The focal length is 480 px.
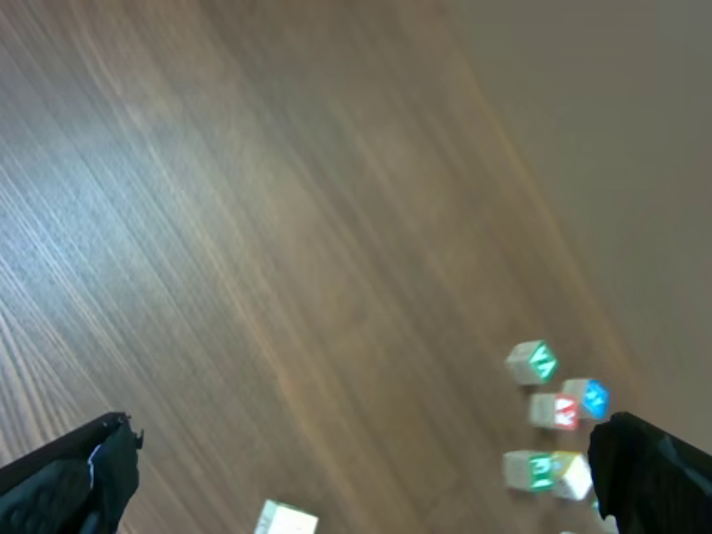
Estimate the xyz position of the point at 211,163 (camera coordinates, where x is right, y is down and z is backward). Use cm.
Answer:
(-11.3, -8.1, -38.2)

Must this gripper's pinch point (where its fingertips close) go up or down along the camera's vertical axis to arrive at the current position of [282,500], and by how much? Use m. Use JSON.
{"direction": "down", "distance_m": 0.133}

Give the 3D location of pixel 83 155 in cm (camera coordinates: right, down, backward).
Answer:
(-19.0, -7.8, -34.1)

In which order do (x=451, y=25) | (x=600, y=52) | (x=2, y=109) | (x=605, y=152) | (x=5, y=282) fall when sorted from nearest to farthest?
(x=5, y=282)
(x=2, y=109)
(x=600, y=52)
(x=605, y=152)
(x=451, y=25)

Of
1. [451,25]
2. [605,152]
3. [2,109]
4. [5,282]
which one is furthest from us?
[451,25]

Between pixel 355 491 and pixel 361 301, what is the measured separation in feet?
0.49

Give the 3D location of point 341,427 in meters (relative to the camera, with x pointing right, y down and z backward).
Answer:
(-0.011, 0.125, -0.375)

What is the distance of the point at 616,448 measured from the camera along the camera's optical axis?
89mm

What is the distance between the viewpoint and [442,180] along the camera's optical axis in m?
0.49

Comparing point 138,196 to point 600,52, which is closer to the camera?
point 138,196

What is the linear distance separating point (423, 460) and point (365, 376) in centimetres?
8.7

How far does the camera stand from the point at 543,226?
537mm

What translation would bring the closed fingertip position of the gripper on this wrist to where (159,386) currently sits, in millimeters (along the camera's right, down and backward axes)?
(-134, 46, -231)

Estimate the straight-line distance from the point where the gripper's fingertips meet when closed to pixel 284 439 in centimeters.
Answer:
28.0

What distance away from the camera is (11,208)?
0.31 m

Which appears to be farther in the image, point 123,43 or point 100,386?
point 123,43

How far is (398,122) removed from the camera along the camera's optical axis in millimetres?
480

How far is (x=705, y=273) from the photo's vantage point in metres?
0.45

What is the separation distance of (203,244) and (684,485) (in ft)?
1.11

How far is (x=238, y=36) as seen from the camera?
422 millimetres

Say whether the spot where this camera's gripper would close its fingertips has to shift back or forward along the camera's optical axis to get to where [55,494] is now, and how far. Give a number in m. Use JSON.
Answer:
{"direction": "back", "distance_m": 0.021}

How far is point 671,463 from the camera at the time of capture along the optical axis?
7.2cm

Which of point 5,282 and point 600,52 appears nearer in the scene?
point 5,282

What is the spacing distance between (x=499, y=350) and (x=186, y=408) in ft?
0.95

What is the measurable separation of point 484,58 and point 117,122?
1.258ft

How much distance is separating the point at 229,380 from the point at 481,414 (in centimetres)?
23.1

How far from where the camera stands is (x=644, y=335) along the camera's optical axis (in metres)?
0.53
